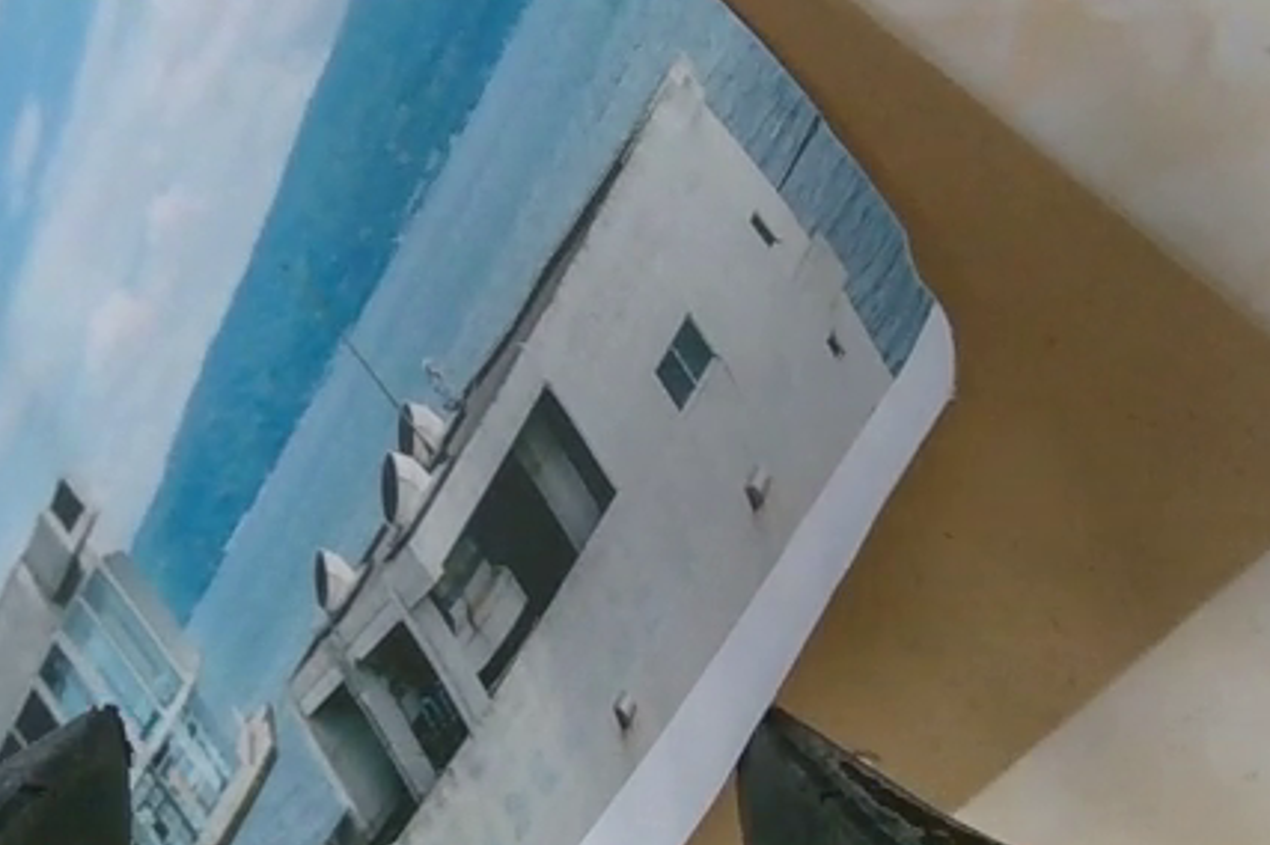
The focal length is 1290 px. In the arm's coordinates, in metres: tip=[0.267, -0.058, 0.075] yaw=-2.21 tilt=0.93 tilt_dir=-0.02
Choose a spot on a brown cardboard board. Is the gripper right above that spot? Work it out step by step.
Brown cardboard board: at (1110, 432)
Going straight down, the gripper lands at: (678, 647)
Offset right in the image ≈ 0.057 m
Offset up in the image ≈ 0.035 m
Image right, in the arm's axes = (cos(yaw), sin(yaw)) = (cos(-2.21), sin(-2.21)) = (-0.597, -0.803)
Image up, in the arm's axes = (-sin(yaw), cos(yaw)) = (0.803, -0.597)
Move = offset right * image right + offset up * image up = 0.057 * (-0.597, -0.803) + 0.035 * (0.803, -0.597) = (-0.006, -0.067) m
Goal = tip + move = (0.267, -0.058) + (-0.006, -0.067) = (0.261, -0.125) m
Distance to move = sqrt((-0.006)^2 + (-0.067)^2) = 0.067 m
Lined up (within 0.02 m)? 0.067 >= 0.02, so no
